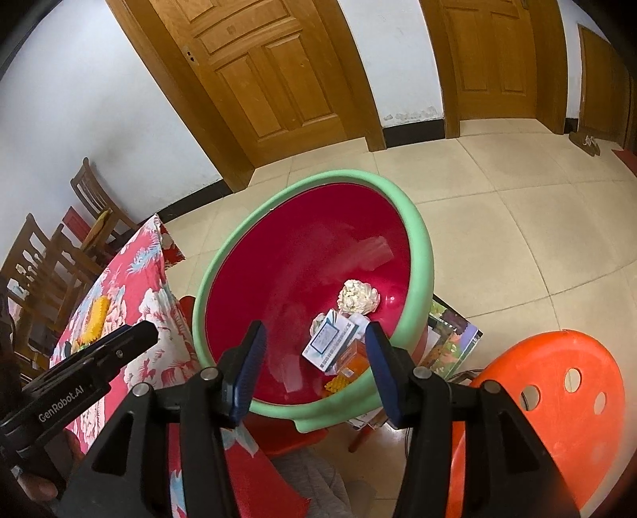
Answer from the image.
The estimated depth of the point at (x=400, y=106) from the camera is 0.99 m.
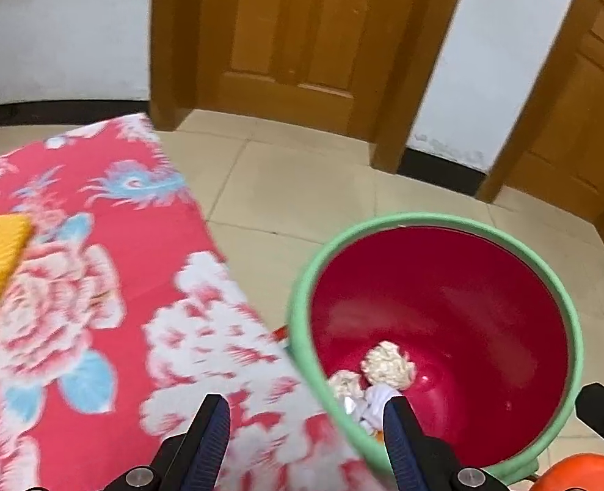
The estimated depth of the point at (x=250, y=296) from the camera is 0.92 m.
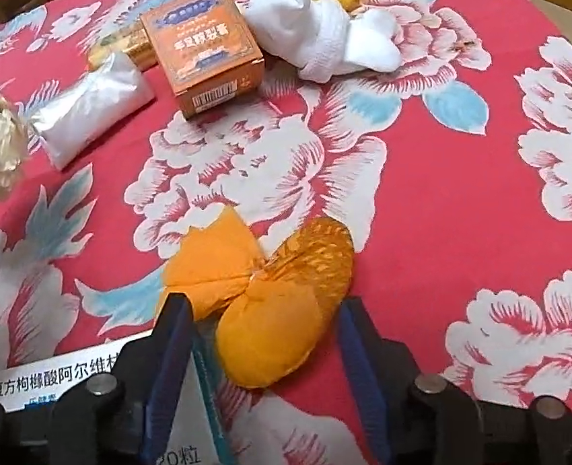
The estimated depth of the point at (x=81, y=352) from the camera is 0.13 m.
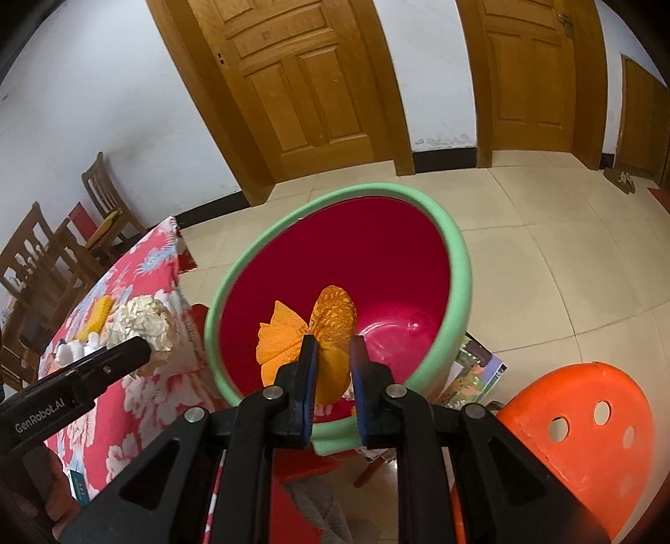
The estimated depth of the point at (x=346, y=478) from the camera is 0.49 m.
